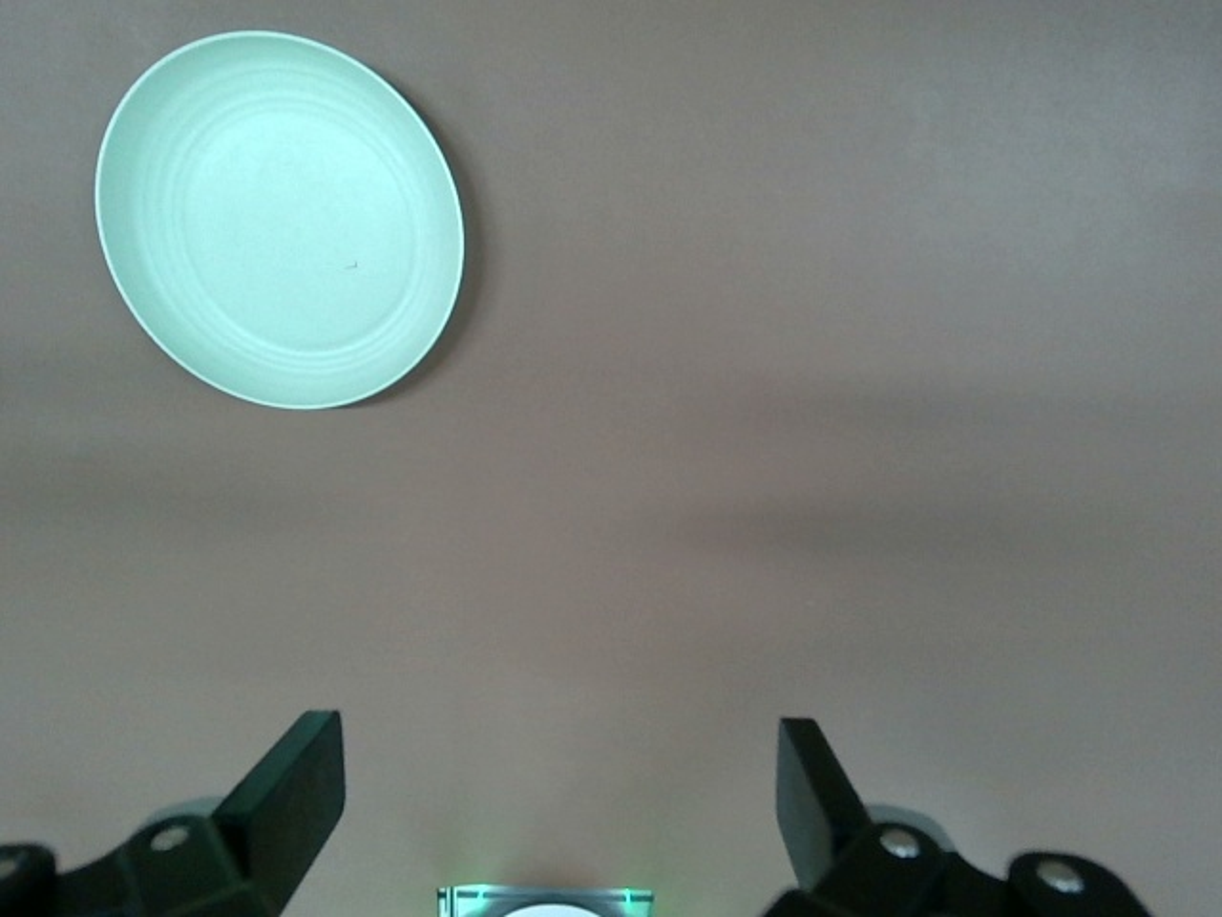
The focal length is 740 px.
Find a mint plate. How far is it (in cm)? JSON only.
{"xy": [281, 218], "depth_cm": 47.7}
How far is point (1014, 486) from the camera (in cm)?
54.9
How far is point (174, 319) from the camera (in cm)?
48.5
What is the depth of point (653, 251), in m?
0.492
